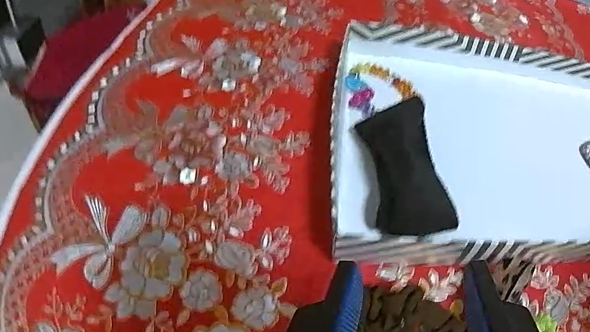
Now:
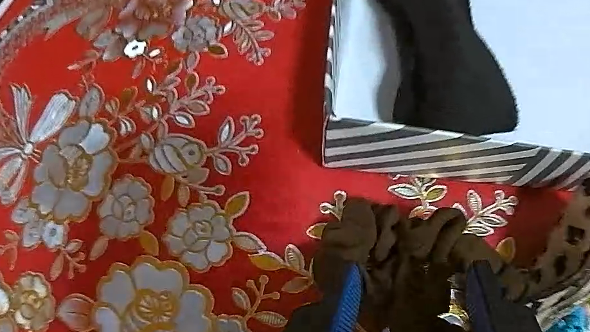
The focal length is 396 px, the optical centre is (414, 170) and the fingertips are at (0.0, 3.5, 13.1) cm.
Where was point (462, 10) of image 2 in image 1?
[419, 144]
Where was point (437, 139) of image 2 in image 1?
[405, 242]
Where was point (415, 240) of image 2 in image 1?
[393, 305]
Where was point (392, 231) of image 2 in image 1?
[378, 301]
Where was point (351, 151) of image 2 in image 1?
[351, 252]
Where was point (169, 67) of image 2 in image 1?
[217, 192]
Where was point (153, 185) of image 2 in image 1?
[219, 276]
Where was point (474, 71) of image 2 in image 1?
[427, 192]
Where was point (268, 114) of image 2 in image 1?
[294, 227]
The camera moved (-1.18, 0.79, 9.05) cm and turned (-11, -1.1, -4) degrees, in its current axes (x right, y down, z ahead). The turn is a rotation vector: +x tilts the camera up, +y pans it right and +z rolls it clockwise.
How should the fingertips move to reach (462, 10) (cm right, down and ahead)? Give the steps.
In image 1: (419, 144)
Lens distortion: too large to triangulate
Depth by eye: about 16.9 cm
Right of the camera: about 2.2 cm
Down from the camera: about -7.3 cm
From the fingertips = (right, down, depth) - fingertips = (2.2, -7.3, 16.9) - (0.0, 3.5, 13.1) = (2.2, -10.8, 3.8) cm
Would the fingertips close on that exact spot? no
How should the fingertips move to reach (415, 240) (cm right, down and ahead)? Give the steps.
In image 1: (393, 305)
Lens distortion: too large to triangulate
Depth by eye: about 13.5 cm
Right of the camera = (x - centre x) * depth / focal length = (415 - 414) * 13.5 / 396 = 0.0 cm
Down from the camera = (y - centre y) * depth / focal length = (240 - 170) * 13.5 / 396 = 2.4 cm
From the fingertips = (right, down, depth) - fingertips = (0.0, 2.4, 13.5) - (0.0, 3.5, 13.1) = (0.0, -1.1, 0.4) cm
Would the fingertips close on that exact spot? maybe
